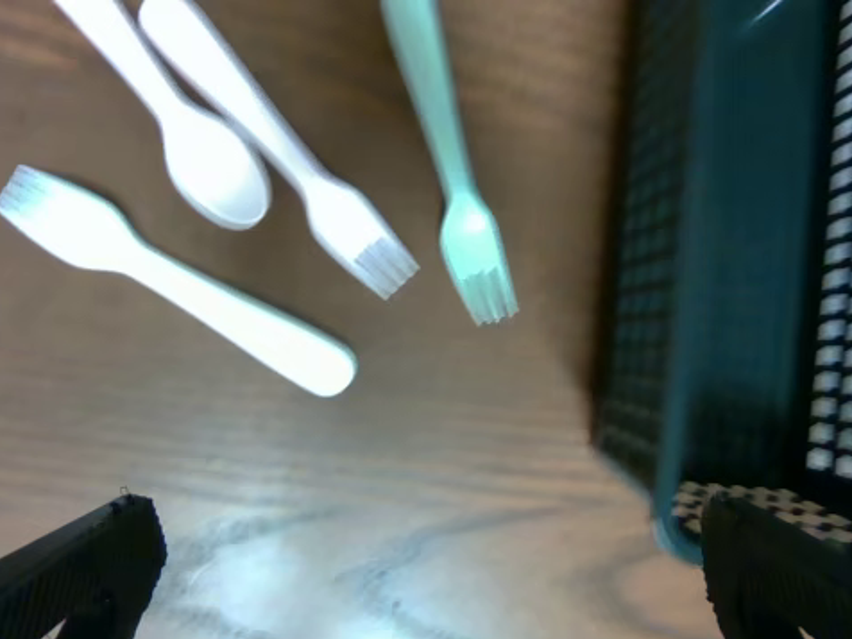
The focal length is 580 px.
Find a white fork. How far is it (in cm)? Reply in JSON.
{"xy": [72, 222], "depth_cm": 23.5}
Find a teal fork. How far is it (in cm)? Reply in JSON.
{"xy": [475, 260], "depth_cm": 26.7}
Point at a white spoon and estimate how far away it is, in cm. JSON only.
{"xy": [219, 179], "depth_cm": 24.6}
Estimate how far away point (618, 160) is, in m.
0.285
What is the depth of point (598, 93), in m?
0.284
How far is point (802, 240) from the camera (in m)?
0.293
